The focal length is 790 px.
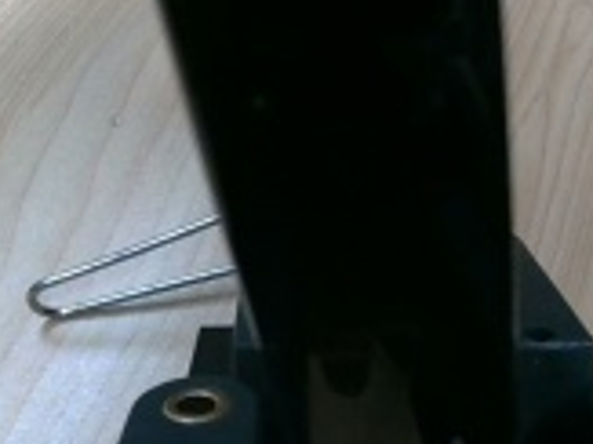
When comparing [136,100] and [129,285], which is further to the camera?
[136,100]

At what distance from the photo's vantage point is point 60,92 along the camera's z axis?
0.243m

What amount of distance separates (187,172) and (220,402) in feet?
0.487

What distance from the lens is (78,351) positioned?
183 millimetres

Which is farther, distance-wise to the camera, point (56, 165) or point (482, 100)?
point (56, 165)

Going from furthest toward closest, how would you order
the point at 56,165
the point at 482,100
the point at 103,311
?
the point at 56,165
the point at 103,311
the point at 482,100

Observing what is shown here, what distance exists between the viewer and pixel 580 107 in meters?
0.242

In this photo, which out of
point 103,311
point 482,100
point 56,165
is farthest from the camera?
point 56,165

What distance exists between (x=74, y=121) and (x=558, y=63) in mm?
151

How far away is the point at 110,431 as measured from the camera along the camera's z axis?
0.170 metres

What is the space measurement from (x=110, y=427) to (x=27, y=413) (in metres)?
0.019

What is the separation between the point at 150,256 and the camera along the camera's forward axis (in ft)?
0.664

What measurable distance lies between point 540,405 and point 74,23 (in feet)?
0.737

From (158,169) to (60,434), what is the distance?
0.082 meters

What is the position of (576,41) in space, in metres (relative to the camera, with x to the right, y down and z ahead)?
(0.092, -0.058, 0.263)

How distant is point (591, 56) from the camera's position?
25.7 cm

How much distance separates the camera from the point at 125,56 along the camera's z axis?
0.255m

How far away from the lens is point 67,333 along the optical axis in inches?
7.36

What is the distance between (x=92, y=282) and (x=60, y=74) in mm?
82

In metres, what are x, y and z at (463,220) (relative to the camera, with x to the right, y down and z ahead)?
(0.013, 0.000, 0.063)

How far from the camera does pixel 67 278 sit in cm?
19.8

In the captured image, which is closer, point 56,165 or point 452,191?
point 452,191

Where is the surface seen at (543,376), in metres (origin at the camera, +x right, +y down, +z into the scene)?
(0.026, 0.016, 0.081)
